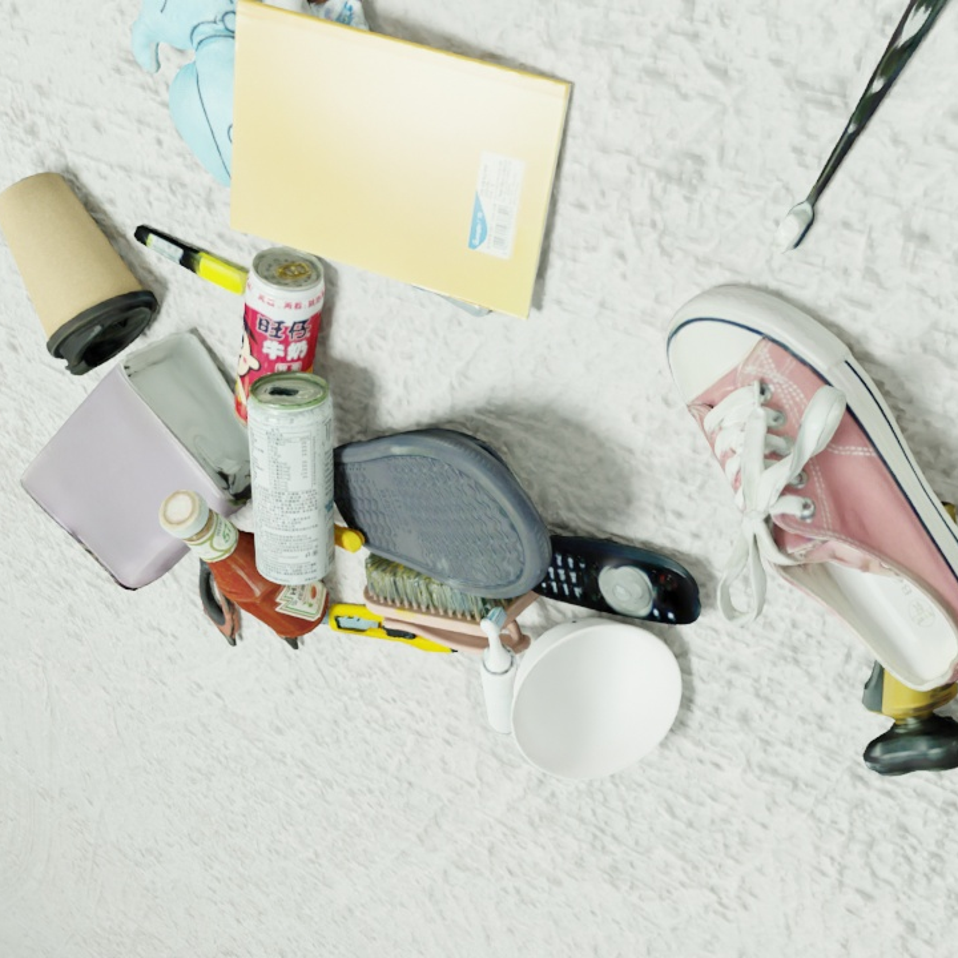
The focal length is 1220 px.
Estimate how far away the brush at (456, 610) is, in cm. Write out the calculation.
Edge pixels: (363, 598), (529, 638)
Actual size across the view ≈ 12.4 cm
Apparent size = √((529 - 363)² + (638 - 598)²) = 171 px
Distance = focal length × actual size / apparent size = 1220 × 12.4 / 171 = 88.5 cm
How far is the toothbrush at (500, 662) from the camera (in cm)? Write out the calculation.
Edge pixels: (496, 607), (500, 733)
Actual size across the view ≈ 8.7 cm
Apparent size = √((500 - 496)² + (733 - 607)²) = 126 px
Distance = focal length × actual size / apparent size = 1220 × 8.7 / 126 = 84.2 cm
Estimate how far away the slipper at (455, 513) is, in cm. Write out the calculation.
Edge pixels: (333, 457), (551, 550)
Actual size across the view ≈ 15.9 cm
Apparent size = √((551 - 333)² + (550 - 457)²) = 237 px
Distance = focal length × actual size / apparent size = 1220 × 15.9 / 237 = 81.8 cm
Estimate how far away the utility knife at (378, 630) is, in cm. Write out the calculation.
Edge pixels: (327, 621), (452, 649)
Actual size across the view ≈ 10.4 cm
Apparent size = √((452 - 327)² + (649 - 621)²) = 128 px
Distance = focal length × actual size / apparent size = 1220 × 10.4 / 128 = 99.1 cm
